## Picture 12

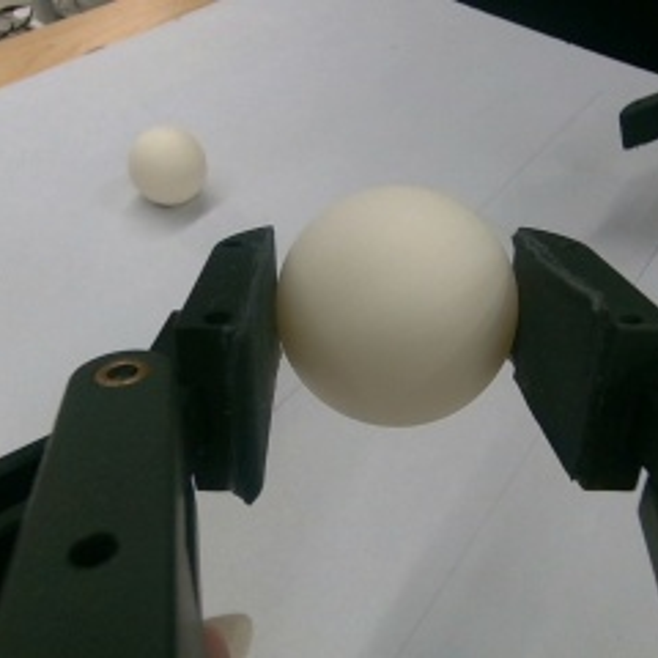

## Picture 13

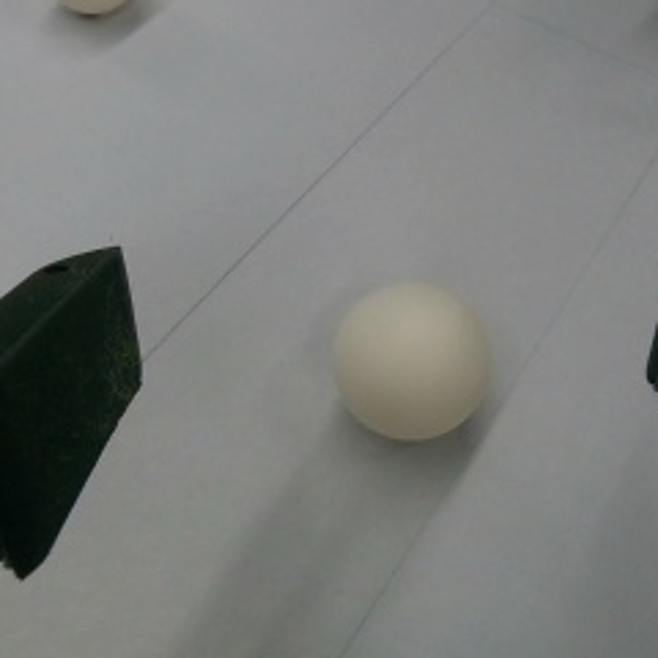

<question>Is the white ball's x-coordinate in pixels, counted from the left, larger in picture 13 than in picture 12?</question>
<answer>Yes.</answer>
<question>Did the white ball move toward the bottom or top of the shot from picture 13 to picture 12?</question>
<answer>Top.</answer>
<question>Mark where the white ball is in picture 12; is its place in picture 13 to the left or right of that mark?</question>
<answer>Right.</answer>
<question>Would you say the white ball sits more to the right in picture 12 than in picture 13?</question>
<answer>No.</answer>
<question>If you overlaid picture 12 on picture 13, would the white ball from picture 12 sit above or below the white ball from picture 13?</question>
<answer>Above.</answer>
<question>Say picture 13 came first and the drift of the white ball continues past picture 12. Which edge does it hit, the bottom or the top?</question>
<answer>The top.</answer>
